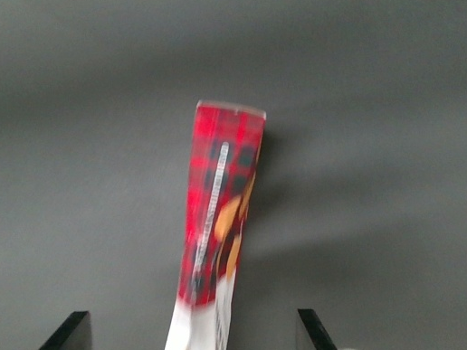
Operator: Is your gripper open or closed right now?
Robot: It's open.
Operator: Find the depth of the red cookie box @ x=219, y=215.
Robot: 20.3 cm
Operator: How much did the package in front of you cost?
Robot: I can't tell its price from the photo.
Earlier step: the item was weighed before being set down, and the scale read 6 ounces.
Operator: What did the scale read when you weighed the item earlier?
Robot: 6 ounces.
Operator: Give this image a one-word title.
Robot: Package
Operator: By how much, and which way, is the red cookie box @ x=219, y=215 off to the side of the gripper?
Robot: right 1.4 cm
